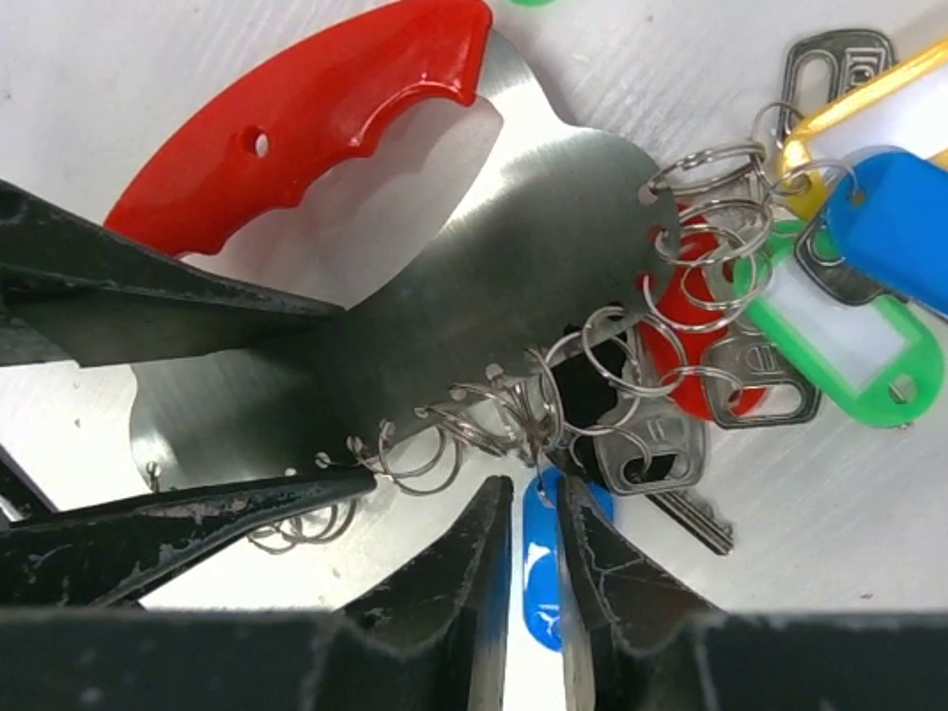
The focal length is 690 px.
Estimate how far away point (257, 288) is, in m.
0.147
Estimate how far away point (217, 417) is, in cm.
17.3
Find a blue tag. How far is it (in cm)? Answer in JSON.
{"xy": [922, 231], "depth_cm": 12.5}
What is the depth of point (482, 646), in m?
0.080
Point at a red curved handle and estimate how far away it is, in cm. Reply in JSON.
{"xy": [316, 107], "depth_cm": 14.5}
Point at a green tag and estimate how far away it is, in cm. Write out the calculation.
Pixel: (870, 355)
Endpoints: (758, 255), (930, 407)
Apparent span = √((930 - 758)² + (407 - 255)²) = 230 px
True span ≈ 4.5 cm
Depth = focal length × true span / apparent span = 690 × 4.5 / 230 = 13.5 cm
